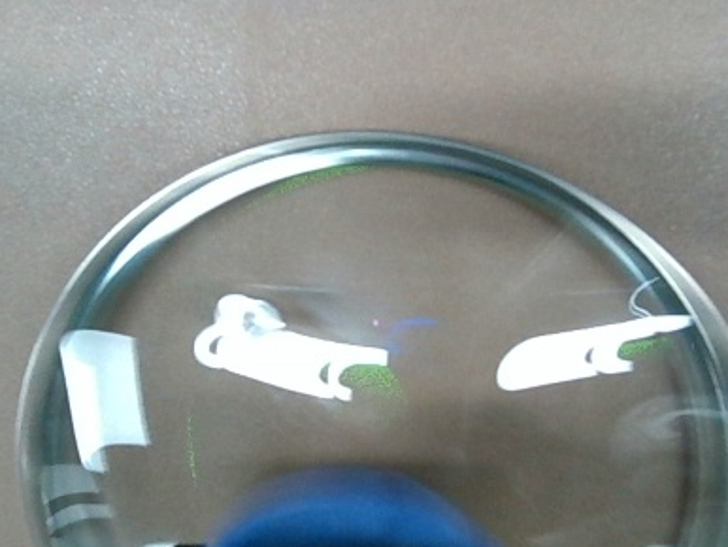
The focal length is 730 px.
the point at <363, 510> further from lens than the lid at <387, 436>

No

The point at <33, 240>: more than 37 cm from the lens or not?

No

How far does the point at <429, 515> lie from the point of view of this shot, in centimetres?

13.4

Work out how far the lid at <387, 436> is from the point at <363, 510>. I need it in centimetres.

4.2

How far does the point at <329, 166> lie from the point of view of this shot, in centimetres?

16.5

